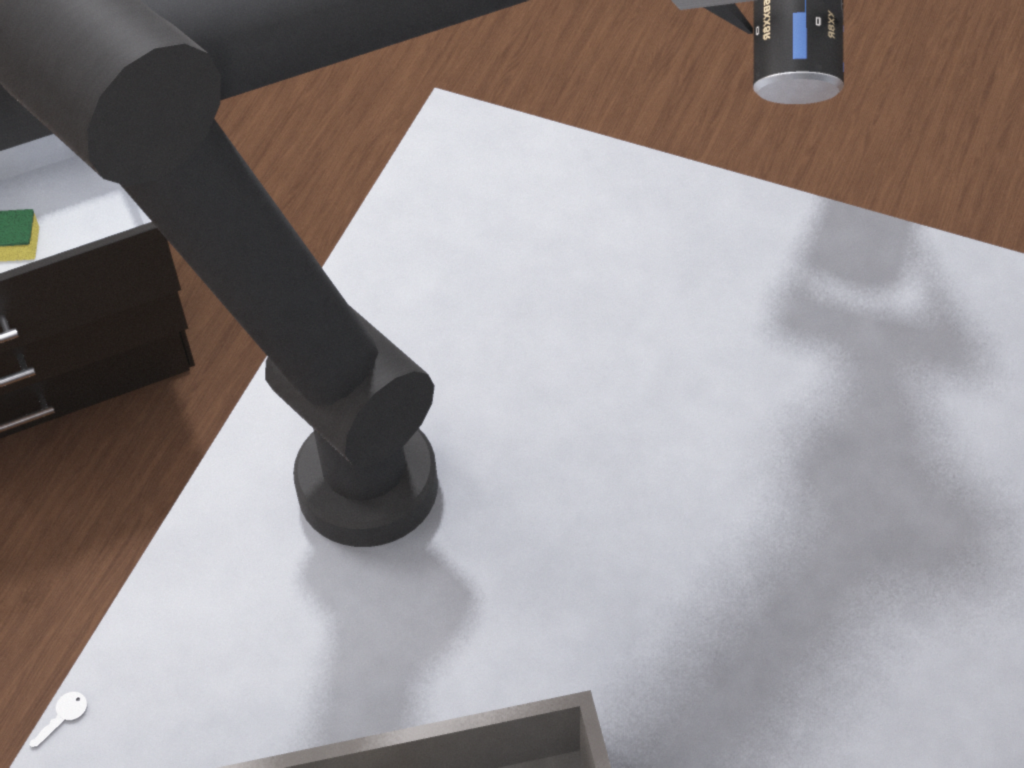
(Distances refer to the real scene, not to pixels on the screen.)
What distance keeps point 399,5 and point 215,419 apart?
1.590 m

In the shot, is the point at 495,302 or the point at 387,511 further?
the point at 495,302

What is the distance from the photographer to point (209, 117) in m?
0.991

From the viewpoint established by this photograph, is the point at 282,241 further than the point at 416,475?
No

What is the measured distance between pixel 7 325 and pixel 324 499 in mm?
834

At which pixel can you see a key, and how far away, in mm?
(64, 713), 1350 mm

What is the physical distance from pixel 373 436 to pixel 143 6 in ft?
1.439

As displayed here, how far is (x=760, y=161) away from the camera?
112.28 inches

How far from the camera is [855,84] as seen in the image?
294.6cm

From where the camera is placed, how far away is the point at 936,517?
4.694ft

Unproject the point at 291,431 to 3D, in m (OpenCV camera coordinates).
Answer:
(-0.182, 0.039, 1.500)

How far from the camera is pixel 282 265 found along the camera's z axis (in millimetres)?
1145

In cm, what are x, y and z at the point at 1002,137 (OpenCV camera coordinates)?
(77.5, -38.9, 286.6)

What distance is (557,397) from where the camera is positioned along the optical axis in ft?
4.960

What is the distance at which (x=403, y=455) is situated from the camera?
1.416 meters

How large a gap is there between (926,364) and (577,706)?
0.464m

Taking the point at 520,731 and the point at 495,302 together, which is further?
the point at 495,302

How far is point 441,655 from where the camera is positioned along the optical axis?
4.504 feet
